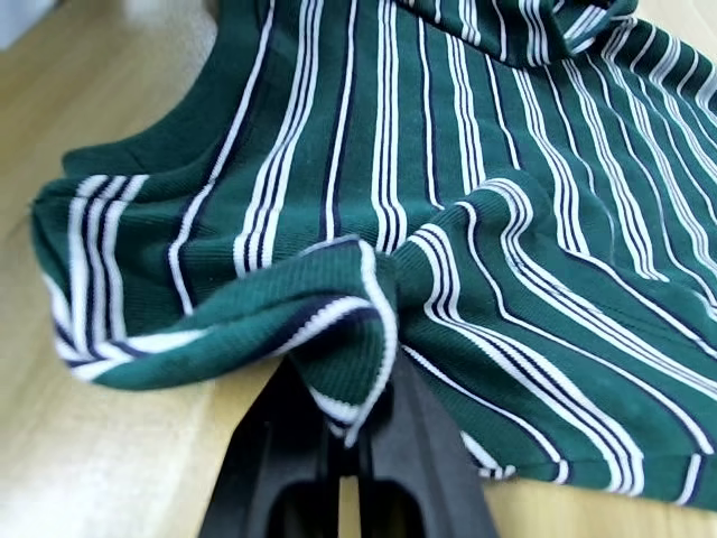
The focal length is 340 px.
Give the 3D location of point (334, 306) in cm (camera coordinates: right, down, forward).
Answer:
(-0.4, 0.3, 6.0)

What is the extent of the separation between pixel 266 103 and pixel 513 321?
134 millimetres

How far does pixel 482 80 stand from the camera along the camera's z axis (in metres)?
0.204

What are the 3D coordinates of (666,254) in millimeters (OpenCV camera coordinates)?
(149, -15, 161)

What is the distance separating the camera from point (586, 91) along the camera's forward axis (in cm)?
22.3

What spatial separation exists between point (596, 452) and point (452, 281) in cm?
7.4

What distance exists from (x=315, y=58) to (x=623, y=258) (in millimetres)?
173

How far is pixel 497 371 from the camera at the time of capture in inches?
4.54

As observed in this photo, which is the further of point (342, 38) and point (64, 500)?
point (342, 38)

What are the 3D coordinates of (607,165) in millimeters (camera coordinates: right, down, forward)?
(140, -68, 188)

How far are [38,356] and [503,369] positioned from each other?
5.84 inches

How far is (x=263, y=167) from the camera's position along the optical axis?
0.433 ft

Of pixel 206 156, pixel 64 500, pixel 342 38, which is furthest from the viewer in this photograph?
pixel 342 38

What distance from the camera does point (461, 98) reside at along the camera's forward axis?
188mm

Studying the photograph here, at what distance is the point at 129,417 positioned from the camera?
10.4 centimetres

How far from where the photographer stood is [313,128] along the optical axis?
0.481 ft

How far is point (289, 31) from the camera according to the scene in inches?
6.81

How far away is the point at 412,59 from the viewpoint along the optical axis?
0.636ft

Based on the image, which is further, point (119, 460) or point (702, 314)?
point (702, 314)

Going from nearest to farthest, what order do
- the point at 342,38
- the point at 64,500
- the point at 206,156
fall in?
the point at 64,500
the point at 206,156
the point at 342,38

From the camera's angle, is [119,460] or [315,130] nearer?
[119,460]

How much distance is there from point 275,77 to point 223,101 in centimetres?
3.0
